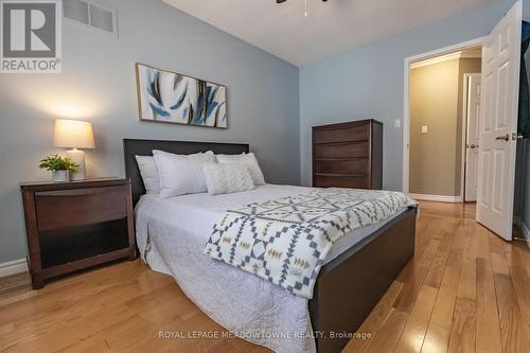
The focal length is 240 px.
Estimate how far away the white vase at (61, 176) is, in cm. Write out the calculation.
Edges: (51, 176), (69, 175)
Actual span ≈ 13.0 cm
Span in pixels = √((69 - 51)² + (176 - 175)²) = 18 px
Depth = focal length × actual span / span in pixels = 240 × 13.0 / 18 = 173.3 cm
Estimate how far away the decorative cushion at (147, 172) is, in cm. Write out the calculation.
Edges: (144, 155), (155, 193)
Actual span ≈ 36.1 cm
Span in pixels = √((155 - 144)² + (193 - 155)²) = 40 px
Depth = focal length × actual span / span in pixels = 240 × 36.1 / 40 = 216.6 cm
